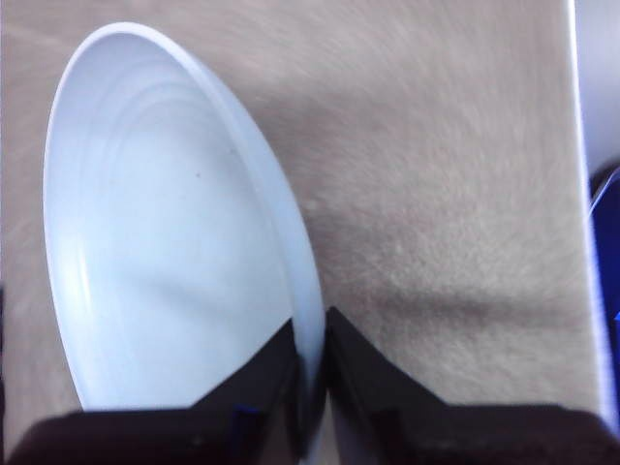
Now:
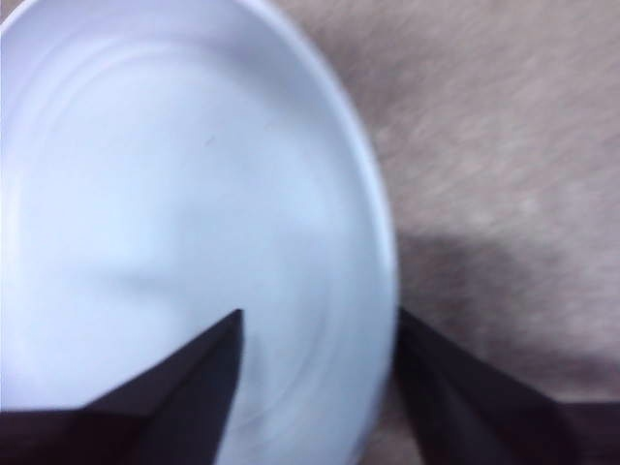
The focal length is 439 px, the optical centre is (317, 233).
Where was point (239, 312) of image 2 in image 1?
on the gripper
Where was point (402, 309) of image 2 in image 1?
[334, 314]
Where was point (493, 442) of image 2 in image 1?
on the gripper
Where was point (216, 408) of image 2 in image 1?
on the gripper
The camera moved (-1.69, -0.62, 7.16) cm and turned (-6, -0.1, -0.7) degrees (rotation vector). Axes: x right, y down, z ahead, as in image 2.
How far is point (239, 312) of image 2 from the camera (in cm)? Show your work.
Match in image 1: it moves with the camera, so can't triangulate
Estimated depth ≈ 12.7 cm
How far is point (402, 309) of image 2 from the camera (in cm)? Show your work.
Match in image 1: (334, 314)
Lens distortion: small
Without the rotation = (334, 314) rotated by (6, 0.1, 0.7) degrees = (334, 267)
Disparity in x = 334 − 402 = -68 px
Pixels from centre = 334 − 317 = 17 px
Depth = (focal length × move right − pixels from centre × move ahead) ÷ disparity = (439 × (-1.69) − 17 × 7.16) ÷ (-68) = (-741.91 − 121.72) ÷ (-68) = -863.63 ÷ (-68) = 12.7 cm
